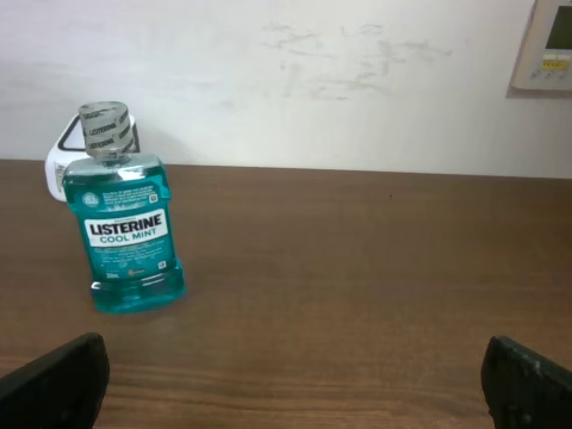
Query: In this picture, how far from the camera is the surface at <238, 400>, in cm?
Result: Roughly 26.9 cm
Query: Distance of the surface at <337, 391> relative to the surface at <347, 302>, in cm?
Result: Roughly 9.6 cm
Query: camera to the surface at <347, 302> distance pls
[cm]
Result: Roughly 35.9 cm
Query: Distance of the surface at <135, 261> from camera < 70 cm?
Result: Yes
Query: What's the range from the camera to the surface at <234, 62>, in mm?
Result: Roughly 554 mm
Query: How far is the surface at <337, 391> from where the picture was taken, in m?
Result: Roughly 0.277 m
